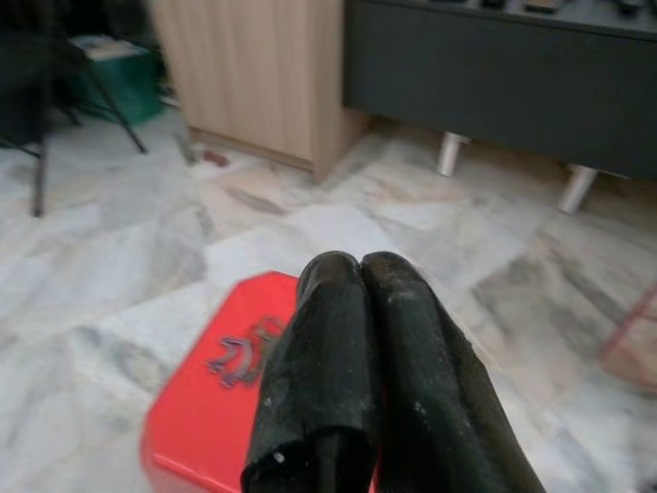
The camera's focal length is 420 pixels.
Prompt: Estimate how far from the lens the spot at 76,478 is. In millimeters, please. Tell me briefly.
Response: The spot at 76,478 sits 769 mm from the camera.

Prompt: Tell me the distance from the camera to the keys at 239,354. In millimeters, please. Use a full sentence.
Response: The camera's distance to the keys at 239,354 comes out to 468 mm.

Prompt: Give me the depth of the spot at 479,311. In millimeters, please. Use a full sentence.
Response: Relative to the camera, the spot at 479,311 sits at a depth of 1012 mm.

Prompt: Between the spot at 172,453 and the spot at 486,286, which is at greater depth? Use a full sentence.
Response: From the camera's viewpoint, the farther of the spot at 172,453 and the spot at 486,286 is the spot at 486,286.

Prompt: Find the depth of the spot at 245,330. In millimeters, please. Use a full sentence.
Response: From where the picture was taken, the spot at 245,330 is about 493 mm away.

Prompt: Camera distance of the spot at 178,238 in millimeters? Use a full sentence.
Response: The image puts the spot at 178,238 at a depth of 1189 mm.

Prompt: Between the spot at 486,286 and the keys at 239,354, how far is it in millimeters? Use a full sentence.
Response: The spot at 486,286 lies at a distance from the keys at 239,354 of about 794 mm.

